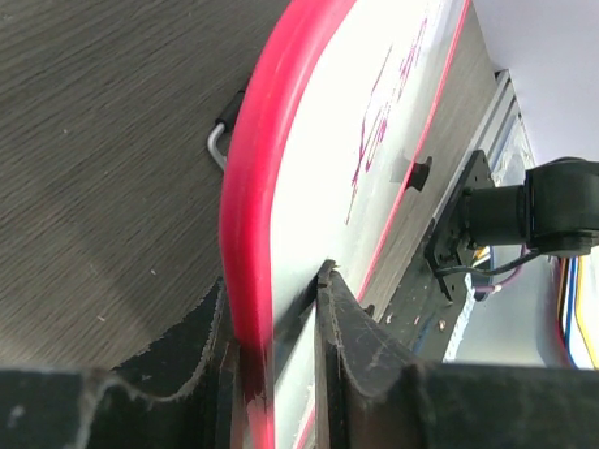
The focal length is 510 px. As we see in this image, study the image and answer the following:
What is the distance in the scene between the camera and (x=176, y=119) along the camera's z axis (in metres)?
0.271

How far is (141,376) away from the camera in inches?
2.79

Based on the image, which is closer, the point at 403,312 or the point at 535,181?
the point at 403,312

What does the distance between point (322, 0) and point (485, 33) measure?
0.718 m

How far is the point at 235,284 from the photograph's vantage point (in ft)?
0.310

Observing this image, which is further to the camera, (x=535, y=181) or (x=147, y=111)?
(x=535, y=181)

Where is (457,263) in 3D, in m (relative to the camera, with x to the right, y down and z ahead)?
(0.162, 0.040, 0.530)

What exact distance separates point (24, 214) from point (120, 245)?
0.046 metres

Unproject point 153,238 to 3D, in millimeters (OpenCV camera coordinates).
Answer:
(-73, 7, 254)

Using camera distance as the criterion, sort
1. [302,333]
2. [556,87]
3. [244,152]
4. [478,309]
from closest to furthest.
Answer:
[244,152] → [302,333] → [478,309] → [556,87]

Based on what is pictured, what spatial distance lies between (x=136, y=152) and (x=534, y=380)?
0.240 meters

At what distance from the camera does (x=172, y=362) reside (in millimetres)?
78

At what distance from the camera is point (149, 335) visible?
0.249 meters

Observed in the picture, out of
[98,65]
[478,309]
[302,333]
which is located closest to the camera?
[302,333]

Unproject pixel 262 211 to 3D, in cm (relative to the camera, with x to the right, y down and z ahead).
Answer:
(-0.6, -0.2, 8.6)

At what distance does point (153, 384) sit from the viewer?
67 mm

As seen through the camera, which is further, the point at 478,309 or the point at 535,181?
the point at 478,309

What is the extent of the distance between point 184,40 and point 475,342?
464 mm

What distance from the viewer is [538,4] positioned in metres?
0.667

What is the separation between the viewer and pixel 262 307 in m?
0.101

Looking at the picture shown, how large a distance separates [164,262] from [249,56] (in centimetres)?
14.4

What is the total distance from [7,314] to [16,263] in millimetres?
20

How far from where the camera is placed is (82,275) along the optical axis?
0.734 feet
